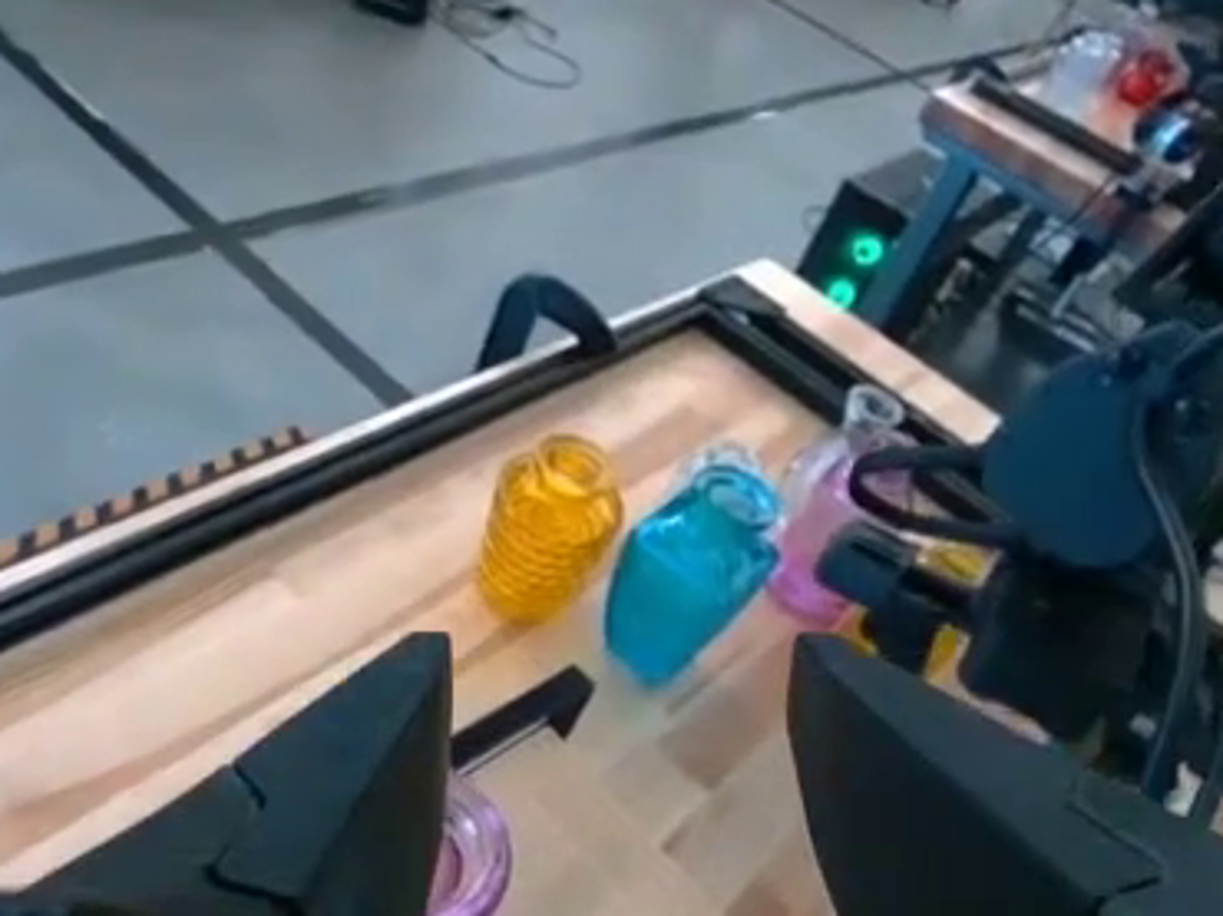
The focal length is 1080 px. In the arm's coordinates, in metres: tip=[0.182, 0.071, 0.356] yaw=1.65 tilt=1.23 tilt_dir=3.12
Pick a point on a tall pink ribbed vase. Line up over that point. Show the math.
Tall pink ribbed vase: pixel (471, 884)
Going straight down, the gripper lands: below the picture
Error right in the picture ≈ 0.004 m
Error up in the picture ≈ 0.027 m
Picture right, in the arm's axes = (cos(yaw), sin(yaw)) = (cos(1.65), sin(1.65)) = (-0.079, 0.997)
Picture up, in the arm's axes = (-sin(yaw), cos(yaw)) = (-0.997, -0.079)
Move = error right · picture right + error up · picture up = 0.004 · (-0.079, 0.997) + 0.027 · (-0.997, -0.079) = (-0.027, 0.002) m
Target = tip + move = (0.182, 0.071) + (-0.027, 0.002) = (0.155, 0.073) m
Distance to move = √((-0.027)² + 0.002²) = 0.027 m
Lined up to begin with (within 0.02 m)? 0.027 ≥ 0.02, so no
